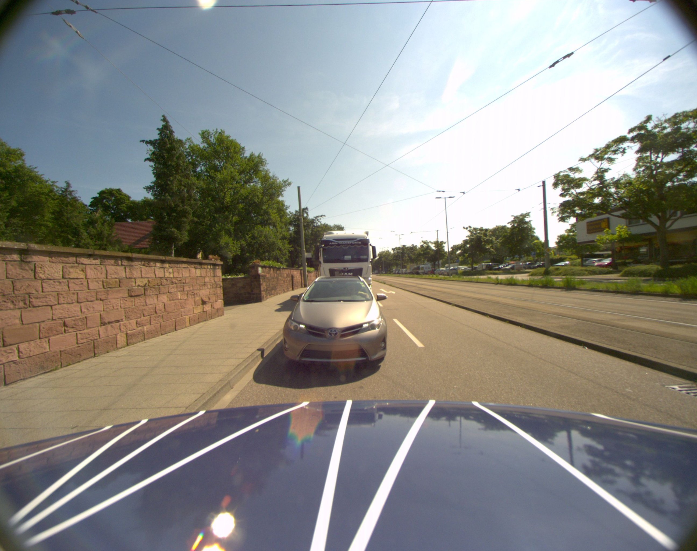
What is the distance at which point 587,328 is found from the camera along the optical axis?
19.8 feet

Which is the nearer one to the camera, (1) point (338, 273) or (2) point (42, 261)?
(2) point (42, 261)

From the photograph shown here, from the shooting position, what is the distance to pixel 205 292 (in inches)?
313

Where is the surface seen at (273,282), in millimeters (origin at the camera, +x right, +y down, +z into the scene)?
(-4992, 301, 16025)

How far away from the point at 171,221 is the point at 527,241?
4652 cm

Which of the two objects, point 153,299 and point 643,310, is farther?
point 643,310

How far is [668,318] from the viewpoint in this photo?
21.2 feet

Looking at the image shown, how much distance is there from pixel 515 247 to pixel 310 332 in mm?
49204

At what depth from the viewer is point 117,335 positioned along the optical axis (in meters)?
4.91

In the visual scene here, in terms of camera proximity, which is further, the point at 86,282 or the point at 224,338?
the point at 224,338

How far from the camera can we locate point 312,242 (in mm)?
42960

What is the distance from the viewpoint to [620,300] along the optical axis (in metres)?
9.49

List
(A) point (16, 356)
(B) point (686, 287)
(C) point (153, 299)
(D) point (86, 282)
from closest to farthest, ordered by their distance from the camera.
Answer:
(A) point (16, 356) < (D) point (86, 282) < (C) point (153, 299) < (B) point (686, 287)

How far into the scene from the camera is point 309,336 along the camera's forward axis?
140 inches

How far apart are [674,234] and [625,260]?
4.51 meters

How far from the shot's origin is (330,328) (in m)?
3.75

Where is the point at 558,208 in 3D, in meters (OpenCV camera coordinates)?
(18.38, -6.15, 21.59)

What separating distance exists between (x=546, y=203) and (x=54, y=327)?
119ft

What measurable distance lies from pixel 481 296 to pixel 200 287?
511 inches

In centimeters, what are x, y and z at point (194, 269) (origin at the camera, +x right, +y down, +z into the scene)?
(-471, -27, 743)

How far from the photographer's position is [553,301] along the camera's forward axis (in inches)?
403

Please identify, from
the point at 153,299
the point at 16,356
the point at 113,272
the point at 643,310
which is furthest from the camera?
the point at 643,310

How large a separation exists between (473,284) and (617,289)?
10.9 metres
